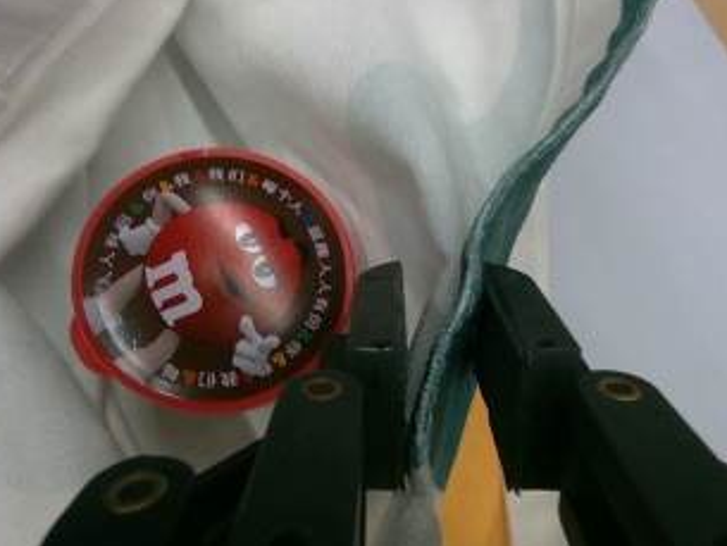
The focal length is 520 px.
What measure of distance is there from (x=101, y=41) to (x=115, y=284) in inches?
2.76

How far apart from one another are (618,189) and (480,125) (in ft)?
0.425

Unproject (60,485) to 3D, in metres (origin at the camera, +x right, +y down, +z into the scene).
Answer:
(-0.072, 0.051, 0.127)

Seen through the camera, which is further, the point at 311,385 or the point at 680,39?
the point at 680,39

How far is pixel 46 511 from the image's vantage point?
125 millimetres

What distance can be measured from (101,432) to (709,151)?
0.942ft

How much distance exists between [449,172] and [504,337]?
0.175 ft

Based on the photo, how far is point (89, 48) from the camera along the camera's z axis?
0.139 m

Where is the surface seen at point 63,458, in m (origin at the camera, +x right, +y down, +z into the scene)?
(-0.073, 0.045, 0.129)

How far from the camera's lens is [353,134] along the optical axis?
0.140 meters

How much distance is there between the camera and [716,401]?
219 millimetres

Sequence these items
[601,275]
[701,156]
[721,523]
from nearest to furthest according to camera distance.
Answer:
[721,523]
[601,275]
[701,156]

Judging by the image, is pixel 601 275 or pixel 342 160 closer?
pixel 342 160

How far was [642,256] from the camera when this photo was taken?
0.230 meters

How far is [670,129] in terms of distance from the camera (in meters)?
0.250

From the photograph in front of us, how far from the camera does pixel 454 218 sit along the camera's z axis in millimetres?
116

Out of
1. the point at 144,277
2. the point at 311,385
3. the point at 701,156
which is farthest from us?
the point at 701,156

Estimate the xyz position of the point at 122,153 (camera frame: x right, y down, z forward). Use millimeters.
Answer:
(-81, -40, 180)

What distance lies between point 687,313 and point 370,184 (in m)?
0.175

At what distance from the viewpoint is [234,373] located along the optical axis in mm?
116

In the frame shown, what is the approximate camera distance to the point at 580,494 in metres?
0.068

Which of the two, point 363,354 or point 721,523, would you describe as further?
point 363,354

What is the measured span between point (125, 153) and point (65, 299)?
5.2 centimetres
